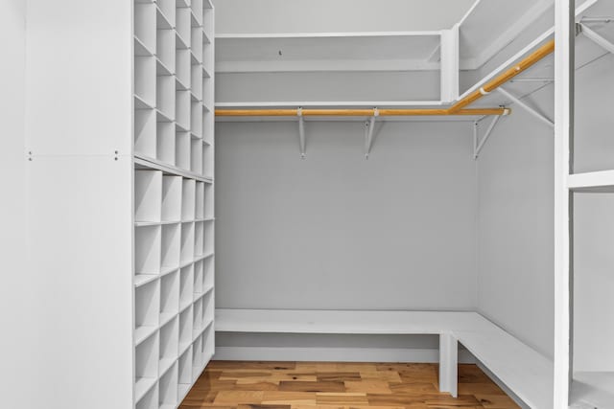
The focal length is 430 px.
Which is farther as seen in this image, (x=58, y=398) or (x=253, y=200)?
(x=253, y=200)

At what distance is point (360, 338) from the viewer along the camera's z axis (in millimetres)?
2828

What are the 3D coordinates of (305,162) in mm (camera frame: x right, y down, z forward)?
(-10, -286, 2893)

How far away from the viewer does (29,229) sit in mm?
1264

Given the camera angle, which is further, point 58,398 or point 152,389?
point 152,389

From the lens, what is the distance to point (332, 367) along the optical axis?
275cm

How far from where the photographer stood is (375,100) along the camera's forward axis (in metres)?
2.86

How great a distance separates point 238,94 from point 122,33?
1646 millimetres

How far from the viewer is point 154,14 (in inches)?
56.8

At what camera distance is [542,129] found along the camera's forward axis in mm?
2059

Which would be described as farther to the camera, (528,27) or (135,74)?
(528,27)

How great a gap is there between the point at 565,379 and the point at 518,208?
5.16 ft

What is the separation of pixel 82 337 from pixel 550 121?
81.4 inches

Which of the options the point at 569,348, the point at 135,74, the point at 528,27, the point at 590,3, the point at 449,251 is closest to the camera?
the point at 569,348

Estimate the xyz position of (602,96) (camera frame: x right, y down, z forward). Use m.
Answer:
(1.09, -0.40, 1.57)

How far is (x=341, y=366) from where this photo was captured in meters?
2.77

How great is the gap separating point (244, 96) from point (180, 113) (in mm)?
1083

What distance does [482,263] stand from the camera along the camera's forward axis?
2.79 metres

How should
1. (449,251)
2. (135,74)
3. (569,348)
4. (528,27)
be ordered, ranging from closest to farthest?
(569,348) → (135,74) → (528,27) → (449,251)

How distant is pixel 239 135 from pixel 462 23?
152cm

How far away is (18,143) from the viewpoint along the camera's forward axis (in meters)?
1.24

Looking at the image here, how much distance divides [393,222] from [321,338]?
0.91 m

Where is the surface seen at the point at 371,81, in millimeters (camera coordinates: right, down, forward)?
(434, -823, 2861)
